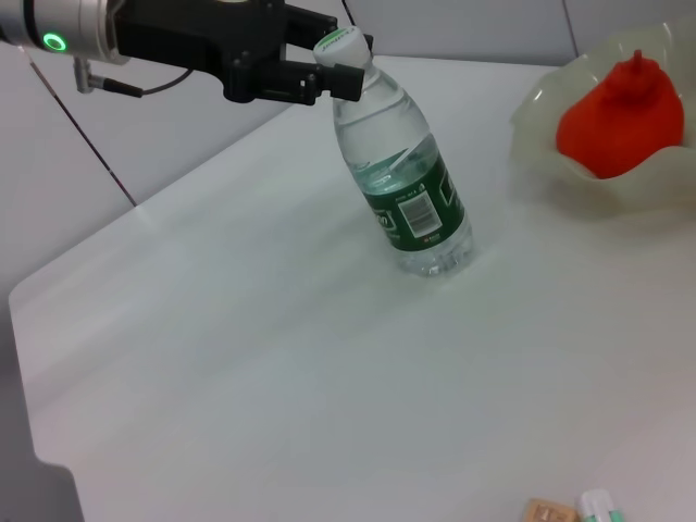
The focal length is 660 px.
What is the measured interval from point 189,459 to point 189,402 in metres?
0.058

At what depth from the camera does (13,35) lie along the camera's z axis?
38.0cm

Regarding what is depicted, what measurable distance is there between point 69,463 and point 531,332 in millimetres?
344

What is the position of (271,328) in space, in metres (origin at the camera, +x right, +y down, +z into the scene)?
(-0.066, 0.053, 0.517)

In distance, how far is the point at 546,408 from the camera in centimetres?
34.7

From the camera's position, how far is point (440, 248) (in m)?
0.457

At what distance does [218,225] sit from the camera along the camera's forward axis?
2.379 feet

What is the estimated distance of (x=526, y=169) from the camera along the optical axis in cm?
54.8

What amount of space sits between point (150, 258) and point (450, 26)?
44.5cm

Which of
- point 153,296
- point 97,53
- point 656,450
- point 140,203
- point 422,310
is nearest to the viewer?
point 656,450

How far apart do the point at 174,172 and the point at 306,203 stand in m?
0.311

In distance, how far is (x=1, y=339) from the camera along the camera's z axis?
33.44 inches

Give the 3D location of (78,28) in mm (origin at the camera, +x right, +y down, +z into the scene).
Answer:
(-154, -130, 371)

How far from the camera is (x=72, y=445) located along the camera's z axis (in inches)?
19.85

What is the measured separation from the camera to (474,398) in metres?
0.373

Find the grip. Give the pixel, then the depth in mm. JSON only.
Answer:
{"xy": [327, 79], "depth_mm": 384}

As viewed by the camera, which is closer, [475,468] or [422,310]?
[475,468]

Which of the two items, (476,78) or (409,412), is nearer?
(409,412)
